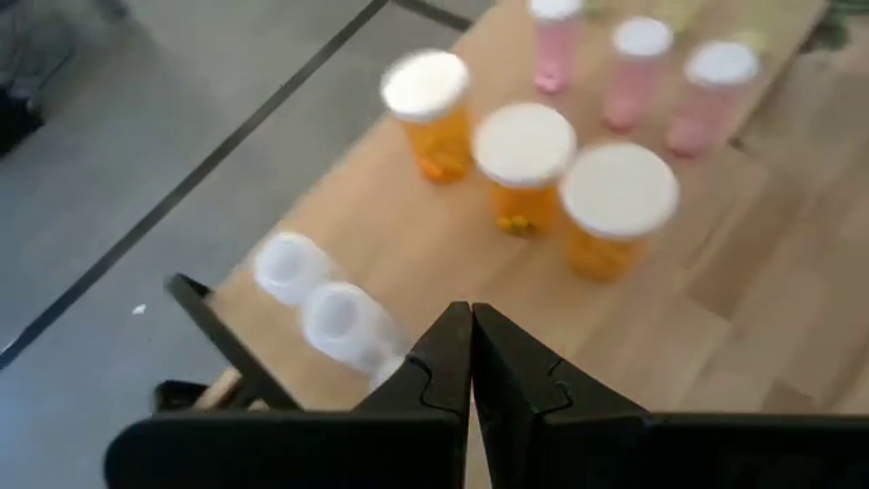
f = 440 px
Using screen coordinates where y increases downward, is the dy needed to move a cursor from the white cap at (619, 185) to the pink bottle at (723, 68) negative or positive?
Negative.

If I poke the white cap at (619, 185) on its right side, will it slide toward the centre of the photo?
Yes.

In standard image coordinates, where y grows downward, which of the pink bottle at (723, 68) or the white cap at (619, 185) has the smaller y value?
The pink bottle.

